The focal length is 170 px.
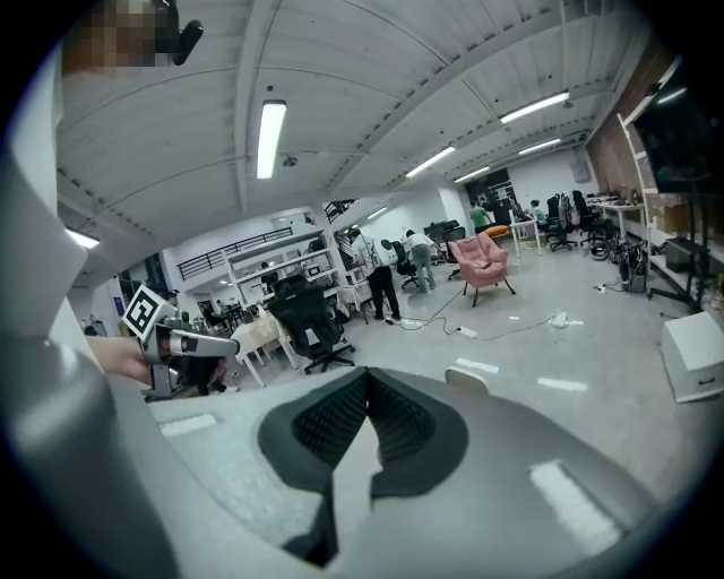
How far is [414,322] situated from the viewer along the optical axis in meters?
2.261

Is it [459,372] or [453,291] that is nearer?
[459,372]

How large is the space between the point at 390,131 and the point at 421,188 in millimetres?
3154

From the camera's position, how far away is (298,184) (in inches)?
119.74

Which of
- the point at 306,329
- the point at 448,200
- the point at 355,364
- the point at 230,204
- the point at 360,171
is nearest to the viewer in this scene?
the point at 306,329

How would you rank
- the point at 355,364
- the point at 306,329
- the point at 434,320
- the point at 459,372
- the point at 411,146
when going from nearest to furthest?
the point at 459,372 < the point at 306,329 < the point at 355,364 < the point at 434,320 < the point at 411,146

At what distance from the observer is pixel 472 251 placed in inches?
91.61

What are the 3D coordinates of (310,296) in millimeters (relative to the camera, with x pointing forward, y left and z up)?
(1444, 486, -103)

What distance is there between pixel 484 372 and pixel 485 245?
1.884 m

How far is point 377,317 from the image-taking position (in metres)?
2.744

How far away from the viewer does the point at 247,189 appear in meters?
2.398

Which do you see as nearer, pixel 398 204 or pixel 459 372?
pixel 459 372

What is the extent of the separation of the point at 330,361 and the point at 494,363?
1621 mm

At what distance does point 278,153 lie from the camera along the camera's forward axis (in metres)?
1.904

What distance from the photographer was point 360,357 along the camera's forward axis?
1894 millimetres

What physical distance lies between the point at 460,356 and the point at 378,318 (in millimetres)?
1582

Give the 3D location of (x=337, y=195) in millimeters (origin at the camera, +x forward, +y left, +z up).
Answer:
(3821, 695, 2175)

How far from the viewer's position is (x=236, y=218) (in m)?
2.762

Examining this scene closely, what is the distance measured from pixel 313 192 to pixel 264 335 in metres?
3.196

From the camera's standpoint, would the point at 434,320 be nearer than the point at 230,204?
Yes

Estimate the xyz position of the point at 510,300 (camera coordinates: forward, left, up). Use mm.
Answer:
(1777, -1815, -192)

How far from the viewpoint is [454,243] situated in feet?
7.882

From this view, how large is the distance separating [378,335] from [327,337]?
0.899m
